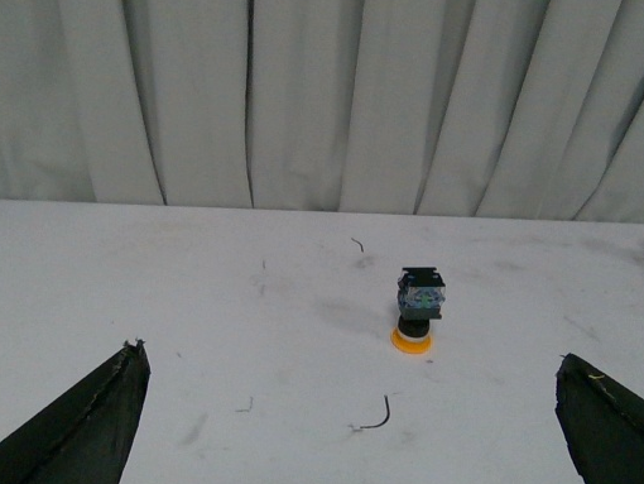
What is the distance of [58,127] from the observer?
633mm

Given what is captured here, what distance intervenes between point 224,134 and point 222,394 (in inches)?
13.25

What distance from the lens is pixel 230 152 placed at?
643 millimetres

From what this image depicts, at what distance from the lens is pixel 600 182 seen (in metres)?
0.688

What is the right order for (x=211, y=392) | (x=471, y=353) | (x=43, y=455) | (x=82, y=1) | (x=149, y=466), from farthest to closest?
(x=82, y=1)
(x=471, y=353)
(x=211, y=392)
(x=149, y=466)
(x=43, y=455)

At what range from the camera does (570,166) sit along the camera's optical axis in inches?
26.26

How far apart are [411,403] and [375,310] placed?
12.6cm

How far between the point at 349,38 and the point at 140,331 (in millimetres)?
386

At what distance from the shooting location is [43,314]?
1.626 feet

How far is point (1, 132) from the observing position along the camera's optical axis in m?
0.624

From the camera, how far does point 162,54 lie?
0.566 meters

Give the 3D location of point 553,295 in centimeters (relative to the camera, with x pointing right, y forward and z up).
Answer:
(26.0, 57.7, -6.0)

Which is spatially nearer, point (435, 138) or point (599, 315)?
point (599, 315)

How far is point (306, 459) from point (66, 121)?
516 millimetres

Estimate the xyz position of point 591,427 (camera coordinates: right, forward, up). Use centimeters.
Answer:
(4.8, 9.0, -3.3)

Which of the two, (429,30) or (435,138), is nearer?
(429,30)

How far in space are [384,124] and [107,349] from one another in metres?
0.400

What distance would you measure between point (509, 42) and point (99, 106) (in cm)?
48.6

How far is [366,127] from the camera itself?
62.0 centimetres

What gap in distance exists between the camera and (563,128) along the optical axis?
0.622m

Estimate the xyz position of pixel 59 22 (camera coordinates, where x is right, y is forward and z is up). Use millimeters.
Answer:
(-297, 554, 249)

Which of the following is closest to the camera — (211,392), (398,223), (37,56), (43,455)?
(43,455)
